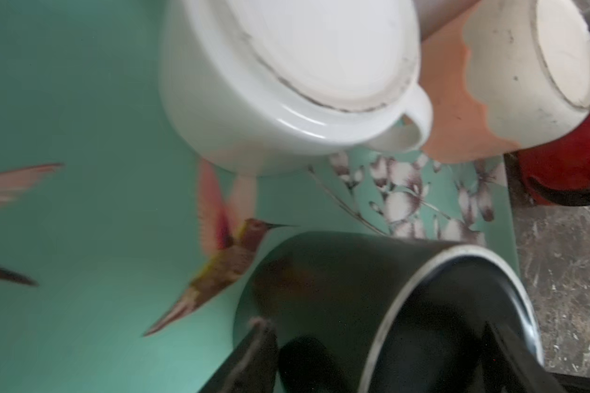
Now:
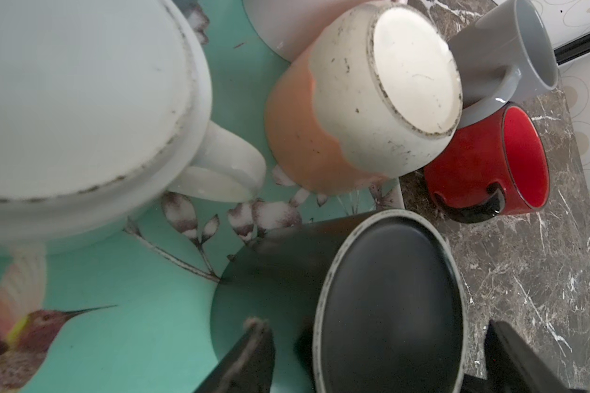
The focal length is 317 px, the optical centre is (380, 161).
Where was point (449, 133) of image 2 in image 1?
[588, 108]
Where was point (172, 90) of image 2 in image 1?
[405, 42]
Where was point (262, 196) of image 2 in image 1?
[394, 155]
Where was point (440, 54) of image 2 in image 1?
[580, 34]
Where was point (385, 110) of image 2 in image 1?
[543, 79]
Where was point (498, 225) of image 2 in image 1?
[580, 220]
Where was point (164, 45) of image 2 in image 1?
[400, 5]
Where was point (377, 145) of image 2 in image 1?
[526, 113]
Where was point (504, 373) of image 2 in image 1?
on the gripper
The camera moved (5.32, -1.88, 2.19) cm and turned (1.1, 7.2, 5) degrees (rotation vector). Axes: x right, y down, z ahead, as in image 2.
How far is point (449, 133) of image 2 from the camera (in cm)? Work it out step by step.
In image 1: (588, 108)
Lens distortion: small
With the camera's turn undone = (588, 108) rotated by (-1.1, -7.2, -5) degrees = (530, 103)
Disparity in x = 530 − 449 = 81 px
Pixels from centre = 530 − 380 = 150 px
Depth = (focal length × move right − pixels from centre × move ahead) / disparity = (317 × 5.32 − 150 × 2.19) / 81 = (1686.44 − 328.5) / 81 = 1357.94 / 81 = 16.8 cm
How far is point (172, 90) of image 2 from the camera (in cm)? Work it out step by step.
In image 1: (405, 42)
Lens distortion: small, but non-square pixels can throw off triangulation
Estimated depth ≈ 9.4 cm
